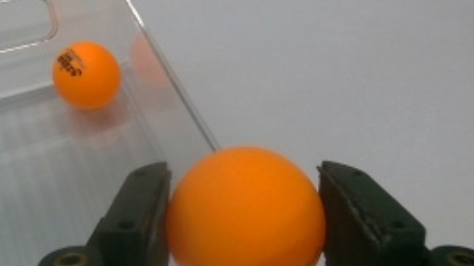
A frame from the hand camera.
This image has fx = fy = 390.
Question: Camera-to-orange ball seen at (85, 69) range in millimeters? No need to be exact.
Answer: 221 millimetres.

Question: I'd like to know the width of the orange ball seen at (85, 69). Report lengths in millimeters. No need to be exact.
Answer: 37 millimetres.

